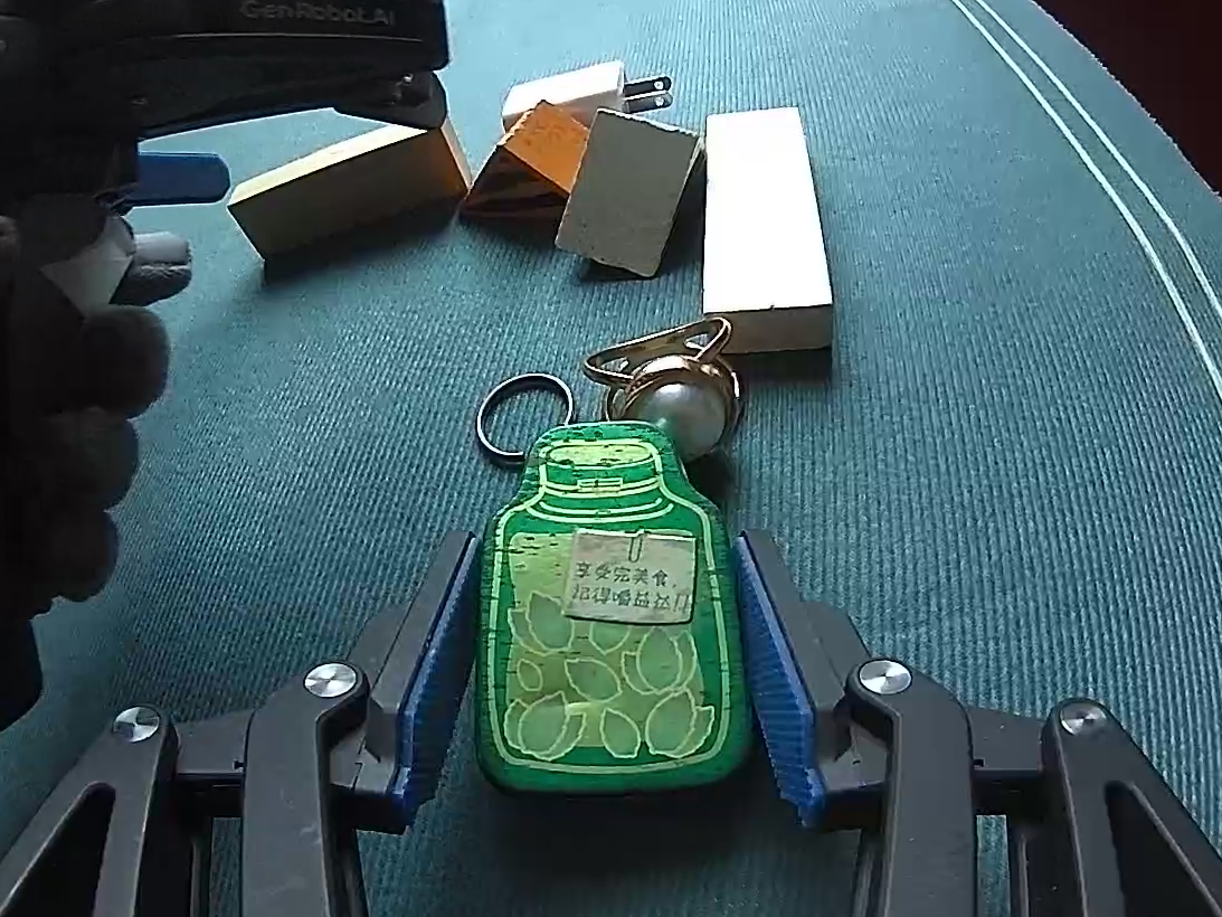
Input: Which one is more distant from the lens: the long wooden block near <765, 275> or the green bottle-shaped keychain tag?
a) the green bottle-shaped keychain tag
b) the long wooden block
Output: b) the long wooden block
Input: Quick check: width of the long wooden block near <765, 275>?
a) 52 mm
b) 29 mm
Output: b) 29 mm
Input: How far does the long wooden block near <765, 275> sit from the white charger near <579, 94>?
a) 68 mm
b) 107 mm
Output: b) 107 mm
